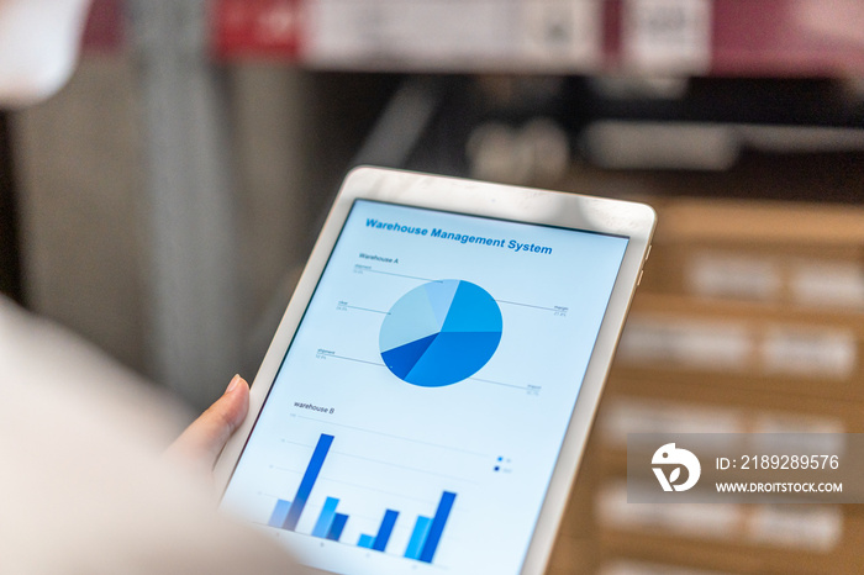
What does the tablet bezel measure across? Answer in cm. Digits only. 18.2
